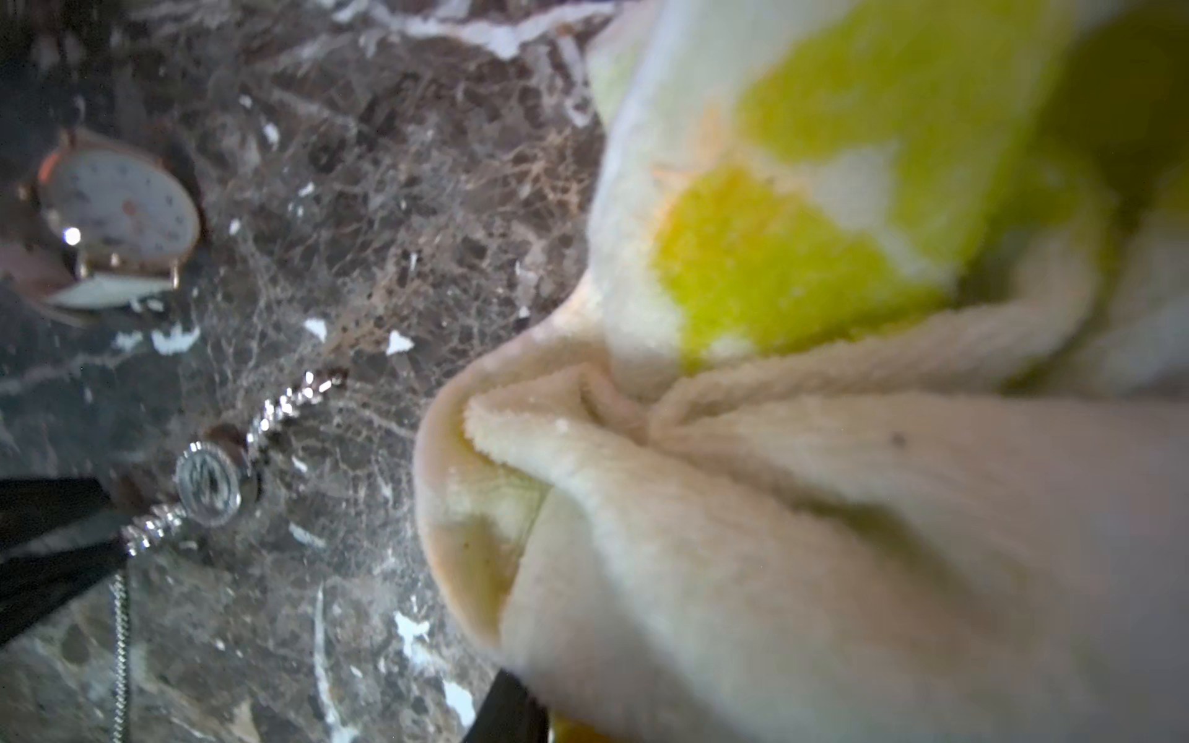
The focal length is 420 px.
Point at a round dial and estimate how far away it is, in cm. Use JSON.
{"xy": [121, 210], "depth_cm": 11.5}
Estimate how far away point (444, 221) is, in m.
0.111
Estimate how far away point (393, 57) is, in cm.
11.1
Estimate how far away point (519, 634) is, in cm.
6.3
